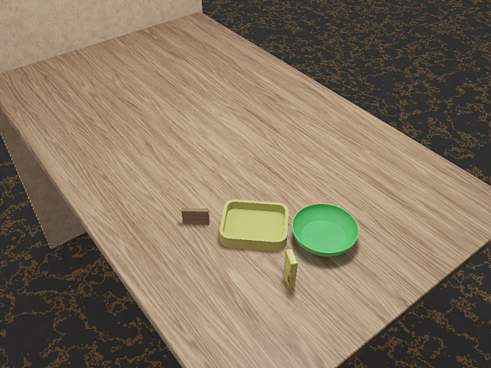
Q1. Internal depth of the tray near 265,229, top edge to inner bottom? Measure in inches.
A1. about 0.9 inches

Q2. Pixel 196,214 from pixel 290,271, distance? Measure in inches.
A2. about 9.7 inches

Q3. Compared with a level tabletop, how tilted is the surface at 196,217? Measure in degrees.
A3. about 90°

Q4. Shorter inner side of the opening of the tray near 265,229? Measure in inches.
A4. about 3.8 inches

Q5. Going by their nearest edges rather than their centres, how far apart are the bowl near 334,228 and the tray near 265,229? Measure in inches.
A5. about 0.4 inches

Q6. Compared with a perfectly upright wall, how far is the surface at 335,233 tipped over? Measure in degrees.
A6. about 90°

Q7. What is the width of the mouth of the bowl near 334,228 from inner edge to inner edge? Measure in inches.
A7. about 5.1 inches

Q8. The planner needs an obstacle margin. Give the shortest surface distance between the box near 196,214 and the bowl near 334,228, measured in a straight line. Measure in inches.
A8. about 6.8 inches

